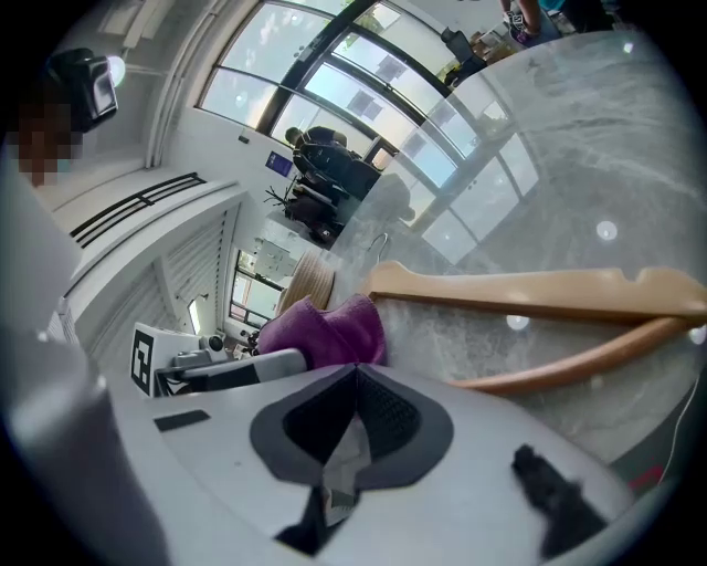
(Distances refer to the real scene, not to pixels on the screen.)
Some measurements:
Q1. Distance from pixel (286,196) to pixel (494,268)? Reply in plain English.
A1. The distance from pixel (494,268) to pixel (286,196) is 318 cm.

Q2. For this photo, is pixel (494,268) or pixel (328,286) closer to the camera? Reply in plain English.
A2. Between pixel (494,268) and pixel (328,286), the lens is nearest to pixel (494,268).

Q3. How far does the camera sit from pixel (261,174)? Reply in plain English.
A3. The z-distance from the camera to pixel (261,174) is 254 cm.

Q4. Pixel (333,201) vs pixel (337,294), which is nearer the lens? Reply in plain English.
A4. When pixel (333,201) and pixel (337,294) are compared by distance to the camera, the closer is pixel (337,294).

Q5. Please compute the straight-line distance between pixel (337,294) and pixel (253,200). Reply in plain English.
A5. The distance separating pixel (337,294) and pixel (253,200) is roughly 360 cm.

